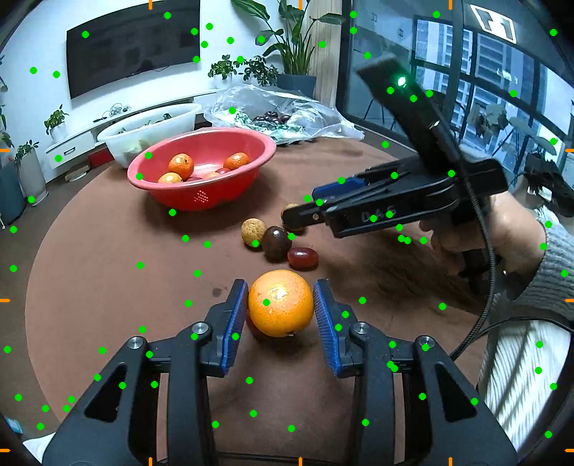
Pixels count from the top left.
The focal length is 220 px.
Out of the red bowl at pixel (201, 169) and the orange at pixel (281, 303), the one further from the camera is the red bowl.
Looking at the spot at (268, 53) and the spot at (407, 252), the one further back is the spot at (268, 53).
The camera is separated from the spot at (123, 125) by 37.5 centimeters.
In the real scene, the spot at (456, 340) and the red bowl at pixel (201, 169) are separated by 38.3 centimeters, point to point.
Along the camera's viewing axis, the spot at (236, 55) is 187.6 centimeters out.
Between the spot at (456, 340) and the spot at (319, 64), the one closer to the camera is the spot at (456, 340).
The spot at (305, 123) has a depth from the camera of 40.5 centimeters.
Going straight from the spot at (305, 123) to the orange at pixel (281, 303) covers 39.2 centimeters.
